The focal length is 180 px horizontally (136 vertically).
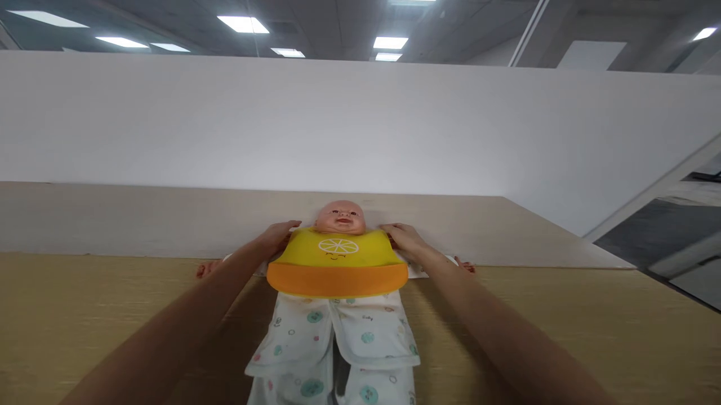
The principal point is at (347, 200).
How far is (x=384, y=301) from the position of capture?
0.253m

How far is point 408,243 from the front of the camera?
328 mm

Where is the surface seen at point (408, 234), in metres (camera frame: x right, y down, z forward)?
(0.115, 0.086, 0.349)

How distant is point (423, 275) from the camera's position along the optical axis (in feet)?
1.097

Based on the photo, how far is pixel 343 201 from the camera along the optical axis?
424 millimetres

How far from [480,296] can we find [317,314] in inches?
8.58

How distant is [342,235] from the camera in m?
0.389

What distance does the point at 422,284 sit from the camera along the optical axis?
0.338 metres

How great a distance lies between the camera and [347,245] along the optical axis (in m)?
0.333

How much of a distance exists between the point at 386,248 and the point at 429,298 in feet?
0.414

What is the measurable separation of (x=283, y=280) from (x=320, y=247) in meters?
0.092

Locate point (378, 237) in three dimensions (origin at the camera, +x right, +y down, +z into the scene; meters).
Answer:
(0.064, 0.105, 0.390)

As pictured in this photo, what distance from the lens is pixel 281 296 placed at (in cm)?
25.8

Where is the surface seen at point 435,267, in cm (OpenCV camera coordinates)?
(13.6, 13.9, 28.8)

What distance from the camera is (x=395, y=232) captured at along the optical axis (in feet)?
1.182

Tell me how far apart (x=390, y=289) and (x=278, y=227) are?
0.243m
